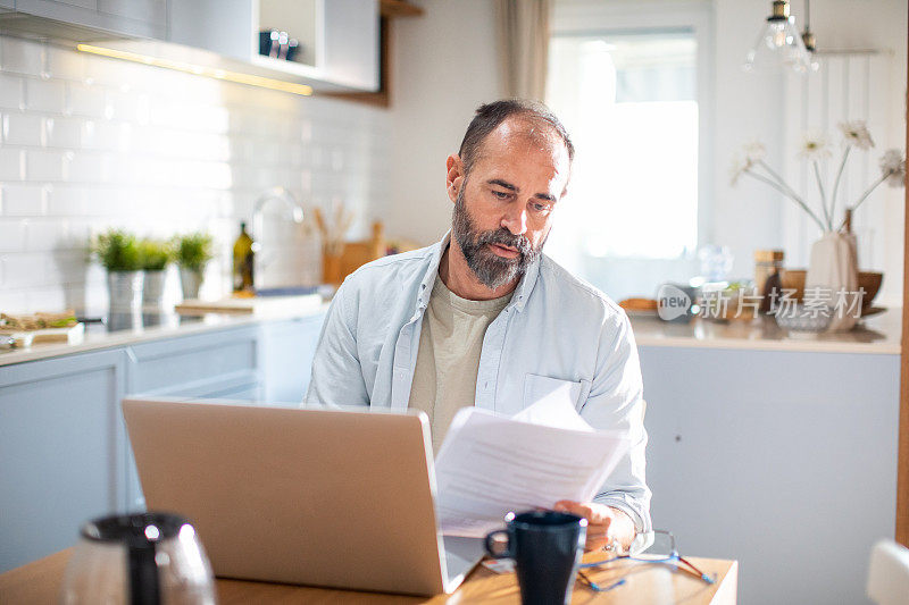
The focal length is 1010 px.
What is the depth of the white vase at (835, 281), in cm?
318.0
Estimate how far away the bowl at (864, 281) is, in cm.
326.0
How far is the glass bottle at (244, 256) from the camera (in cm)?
404.3
